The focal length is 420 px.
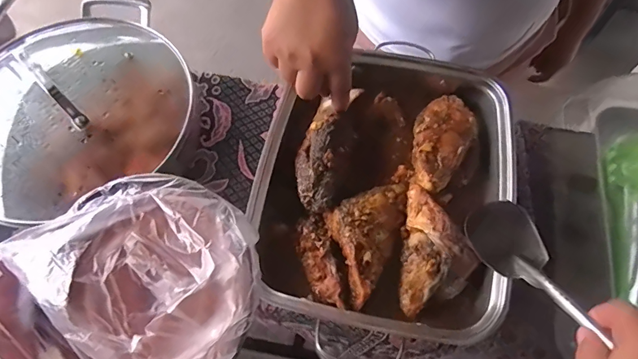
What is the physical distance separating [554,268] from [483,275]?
15.6cm

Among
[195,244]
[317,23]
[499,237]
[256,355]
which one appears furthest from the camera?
[256,355]

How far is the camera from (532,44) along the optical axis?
0.669 m

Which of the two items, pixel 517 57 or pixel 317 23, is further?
pixel 517 57

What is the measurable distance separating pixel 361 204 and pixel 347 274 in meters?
0.078

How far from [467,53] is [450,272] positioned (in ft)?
1.102

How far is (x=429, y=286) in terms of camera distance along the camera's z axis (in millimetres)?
438

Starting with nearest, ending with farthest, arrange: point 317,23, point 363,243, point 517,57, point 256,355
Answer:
point 317,23 → point 363,243 → point 517,57 → point 256,355

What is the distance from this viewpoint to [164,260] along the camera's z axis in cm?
23.5

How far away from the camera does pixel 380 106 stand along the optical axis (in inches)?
21.73

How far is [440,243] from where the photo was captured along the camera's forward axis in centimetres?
44.4

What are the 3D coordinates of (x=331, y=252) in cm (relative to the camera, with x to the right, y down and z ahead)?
(1.4, 8.0, 45.6)

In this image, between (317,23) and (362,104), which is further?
(362,104)

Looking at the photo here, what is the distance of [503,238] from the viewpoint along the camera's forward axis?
37.7 cm

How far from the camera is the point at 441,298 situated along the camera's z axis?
44.0cm

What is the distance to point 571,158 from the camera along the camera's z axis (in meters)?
0.525

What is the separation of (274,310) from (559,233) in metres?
0.371

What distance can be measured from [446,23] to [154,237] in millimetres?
506

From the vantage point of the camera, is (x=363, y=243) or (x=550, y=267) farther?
(x=550, y=267)

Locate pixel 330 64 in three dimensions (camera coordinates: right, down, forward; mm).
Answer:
(10, -99, 361)

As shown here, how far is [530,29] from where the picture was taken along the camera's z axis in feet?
2.060

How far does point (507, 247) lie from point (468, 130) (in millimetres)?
175

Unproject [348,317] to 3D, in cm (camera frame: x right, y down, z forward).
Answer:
(2.9, 13.4, 40.7)
